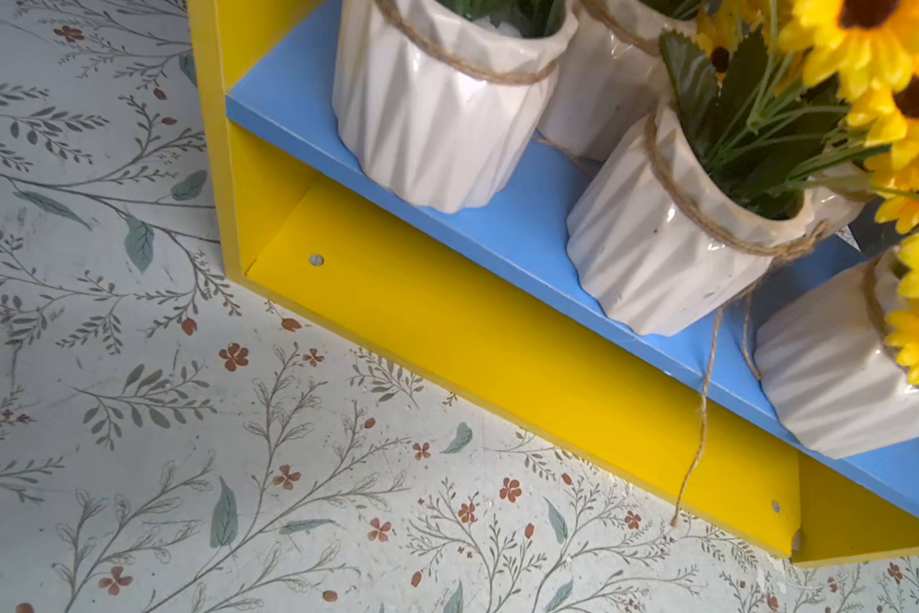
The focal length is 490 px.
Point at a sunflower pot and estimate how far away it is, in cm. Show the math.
Location: (440, 87)
Endpoints: (337, 48), (539, 116)
Apparent span = √((539 − 337)² + (116 − 48)²) = 213 px
Real span ≈ 8.3 cm
Depth = focal length × real span / apparent span = 490 × 8.3 / 213 = 19.1 cm
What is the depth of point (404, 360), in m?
0.342
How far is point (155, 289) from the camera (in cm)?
29.7
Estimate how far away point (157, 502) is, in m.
0.257
